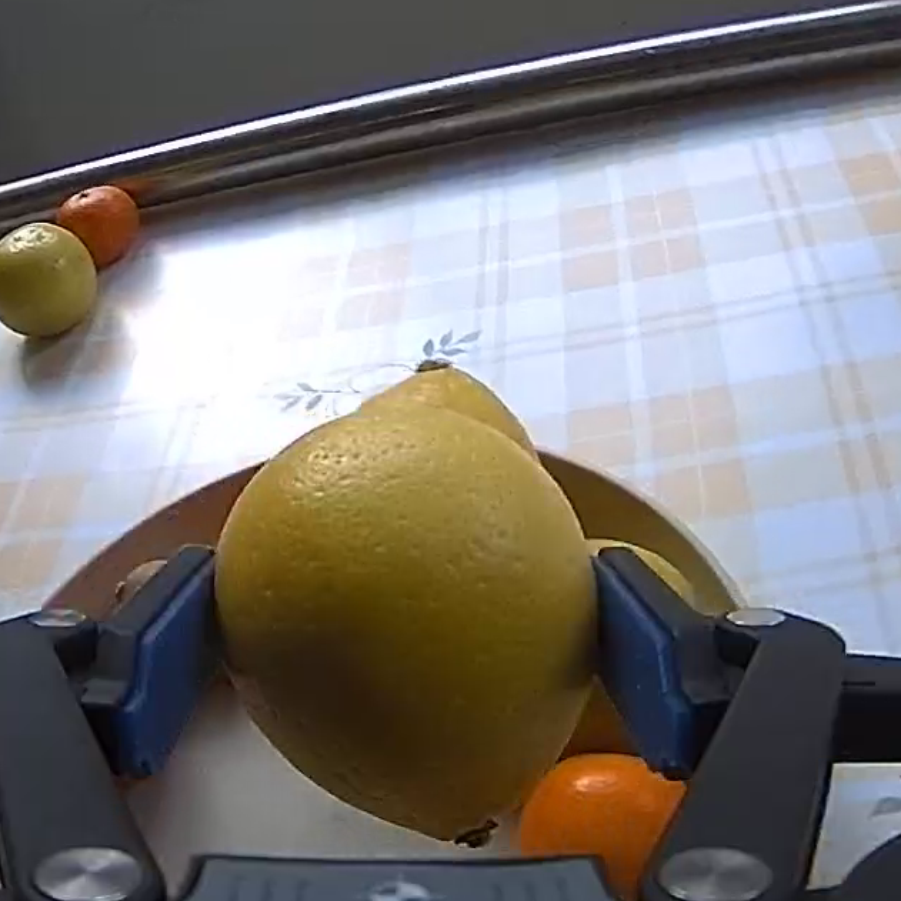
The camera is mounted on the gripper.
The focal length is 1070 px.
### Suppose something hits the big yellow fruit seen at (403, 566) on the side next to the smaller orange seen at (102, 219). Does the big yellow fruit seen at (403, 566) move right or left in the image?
right

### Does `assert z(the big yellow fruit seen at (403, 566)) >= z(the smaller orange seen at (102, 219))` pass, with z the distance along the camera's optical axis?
no

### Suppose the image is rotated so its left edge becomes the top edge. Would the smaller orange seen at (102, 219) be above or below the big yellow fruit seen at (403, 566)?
above

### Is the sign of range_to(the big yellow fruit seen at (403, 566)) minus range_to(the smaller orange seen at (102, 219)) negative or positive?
negative

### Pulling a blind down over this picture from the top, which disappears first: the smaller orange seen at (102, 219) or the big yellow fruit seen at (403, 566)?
the smaller orange

